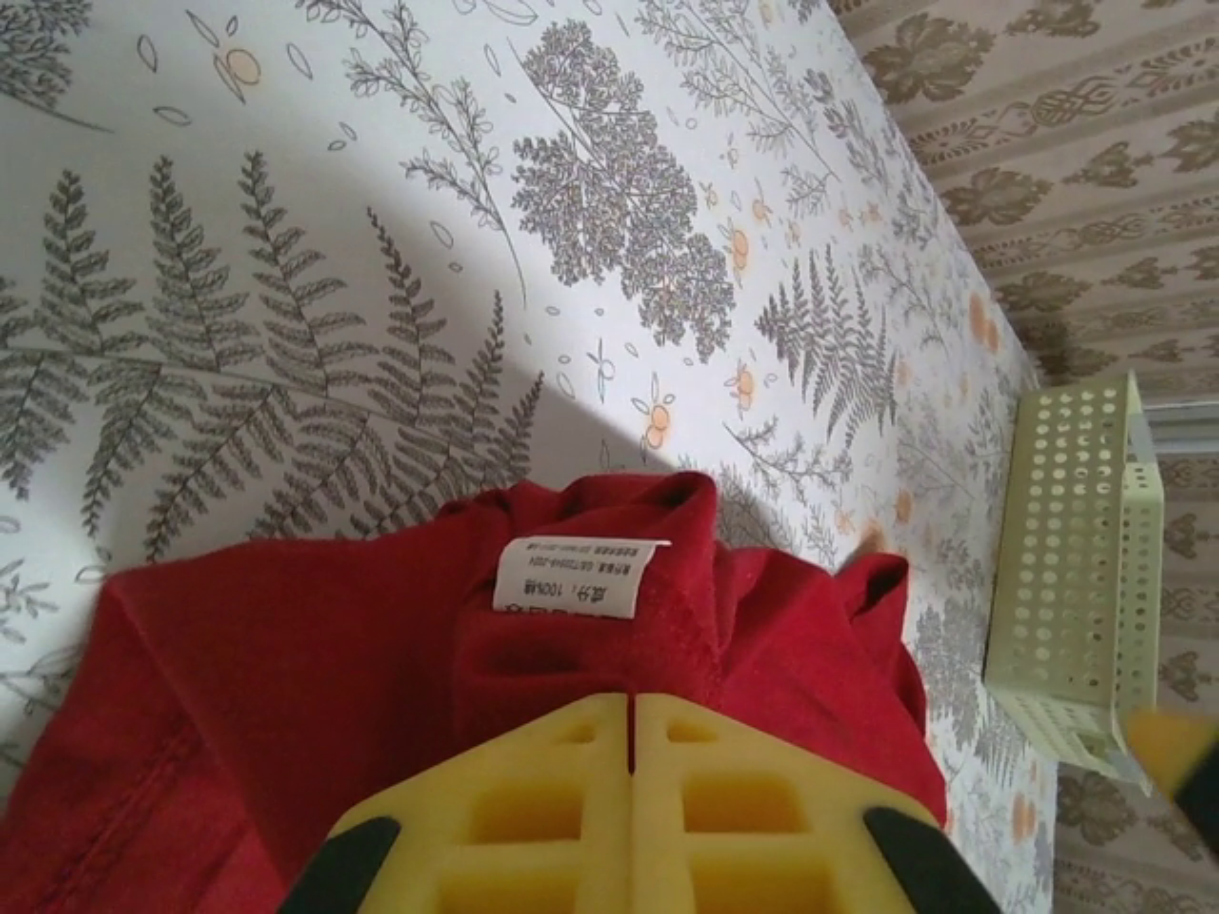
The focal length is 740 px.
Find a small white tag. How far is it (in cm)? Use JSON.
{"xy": [578, 576], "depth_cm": 11.3}
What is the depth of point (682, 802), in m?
0.068
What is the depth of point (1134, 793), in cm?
71.2
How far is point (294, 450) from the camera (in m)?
0.171
